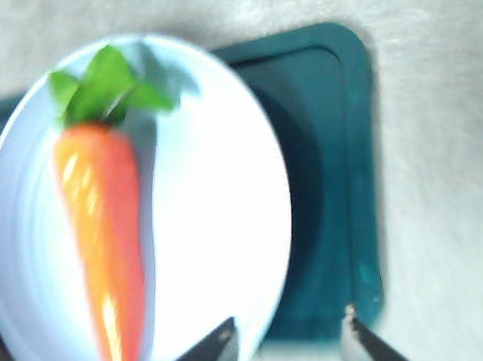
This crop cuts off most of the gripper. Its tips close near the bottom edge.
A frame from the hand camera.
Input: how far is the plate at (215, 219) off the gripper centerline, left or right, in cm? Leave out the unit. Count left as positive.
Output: 4.0
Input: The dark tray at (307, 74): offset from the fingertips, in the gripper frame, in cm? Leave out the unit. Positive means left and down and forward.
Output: (-0.7, -5.9, 14.4)
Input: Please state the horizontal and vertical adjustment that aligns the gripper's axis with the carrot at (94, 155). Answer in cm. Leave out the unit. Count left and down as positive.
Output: (9.5, -2.2)
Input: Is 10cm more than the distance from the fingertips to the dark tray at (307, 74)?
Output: no
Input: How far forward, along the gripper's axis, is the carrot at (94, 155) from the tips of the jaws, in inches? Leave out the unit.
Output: 5.1
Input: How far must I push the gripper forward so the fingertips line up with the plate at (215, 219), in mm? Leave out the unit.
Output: 135
